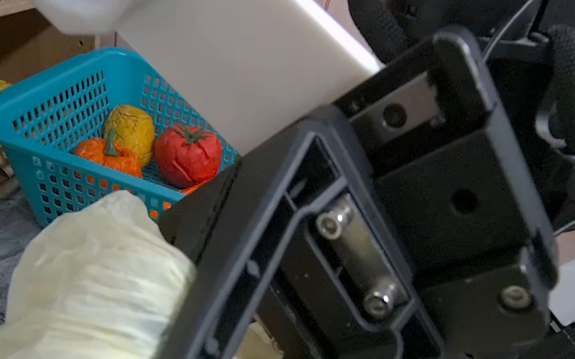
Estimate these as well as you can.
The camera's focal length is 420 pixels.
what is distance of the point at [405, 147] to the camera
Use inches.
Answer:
3.9
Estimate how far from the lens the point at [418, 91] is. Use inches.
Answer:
3.7
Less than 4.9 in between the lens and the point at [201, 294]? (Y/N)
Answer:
Y.
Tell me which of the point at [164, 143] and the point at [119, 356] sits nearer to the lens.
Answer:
point at [119, 356]
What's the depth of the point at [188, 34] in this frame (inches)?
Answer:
4.4
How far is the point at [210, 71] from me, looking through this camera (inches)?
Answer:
4.4
